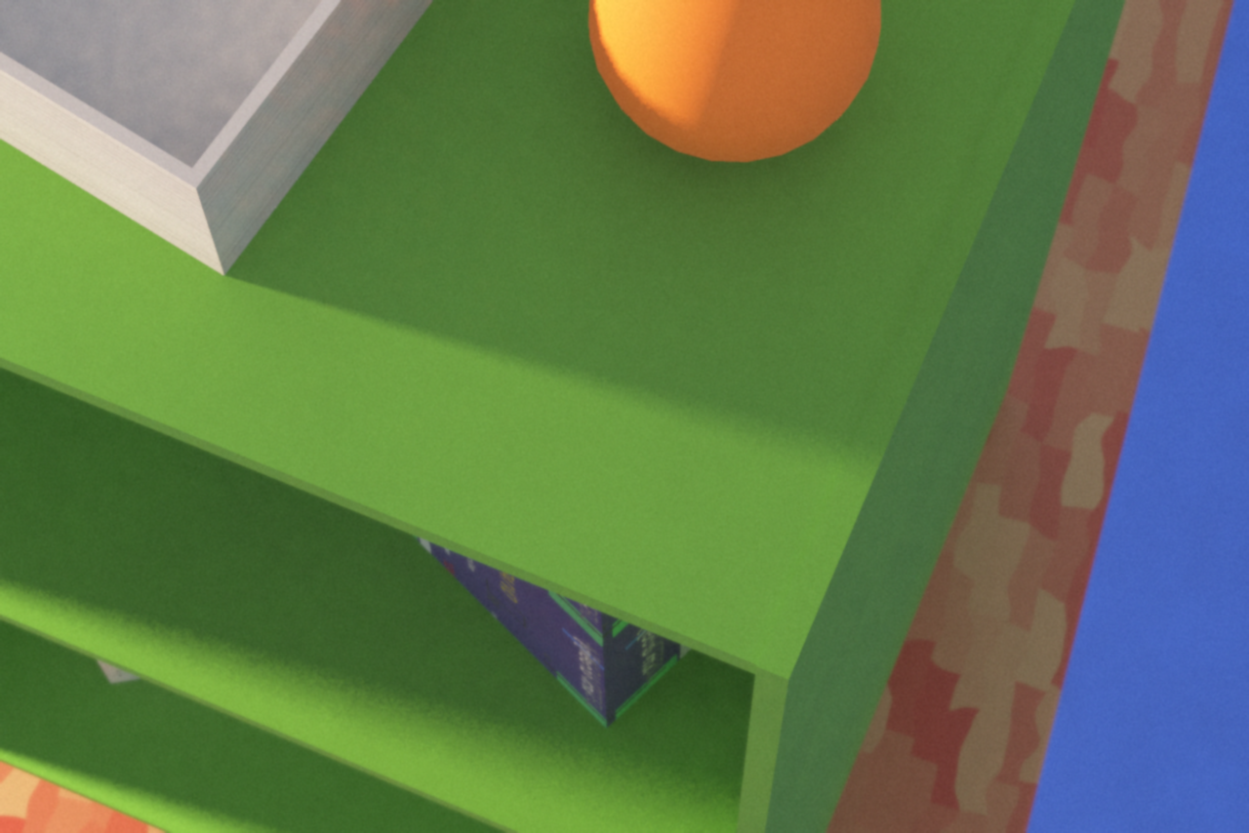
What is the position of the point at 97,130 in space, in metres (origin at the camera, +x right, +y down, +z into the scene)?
(-0.108, -0.059, 0.620)

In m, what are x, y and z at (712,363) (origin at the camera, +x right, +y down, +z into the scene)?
(0.019, -0.011, 0.648)

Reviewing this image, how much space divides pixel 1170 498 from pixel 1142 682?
126 millimetres

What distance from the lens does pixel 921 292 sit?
2.141 ft

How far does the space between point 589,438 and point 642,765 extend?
0.260 meters

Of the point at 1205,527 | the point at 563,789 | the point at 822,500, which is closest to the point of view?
the point at 822,500

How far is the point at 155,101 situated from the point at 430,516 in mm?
114

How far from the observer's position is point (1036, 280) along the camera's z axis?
107.4cm

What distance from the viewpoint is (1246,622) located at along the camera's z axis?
1.938 meters

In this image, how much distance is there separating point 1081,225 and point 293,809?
39.6 cm

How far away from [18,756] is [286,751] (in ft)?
0.335

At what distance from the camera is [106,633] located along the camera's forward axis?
89.8cm

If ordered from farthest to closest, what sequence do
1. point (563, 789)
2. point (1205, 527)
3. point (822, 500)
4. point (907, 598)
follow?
point (1205, 527)
point (907, 598)
point (563, 789)
point (822, 500)

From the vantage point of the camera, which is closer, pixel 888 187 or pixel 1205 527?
pixel 888 187

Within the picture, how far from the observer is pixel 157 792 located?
3.762 feet

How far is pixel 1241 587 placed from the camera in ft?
6.387

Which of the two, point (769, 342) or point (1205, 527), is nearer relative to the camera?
point (769, 342)

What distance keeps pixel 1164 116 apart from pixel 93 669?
490 mm

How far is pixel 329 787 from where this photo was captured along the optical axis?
3.763ft

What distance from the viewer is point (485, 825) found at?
114.1 cm

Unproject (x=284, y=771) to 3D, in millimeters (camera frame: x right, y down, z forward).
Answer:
(-129, 135, 1149)

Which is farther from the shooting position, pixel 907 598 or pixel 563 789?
pixel 907 598

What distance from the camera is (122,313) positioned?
2.141 feet
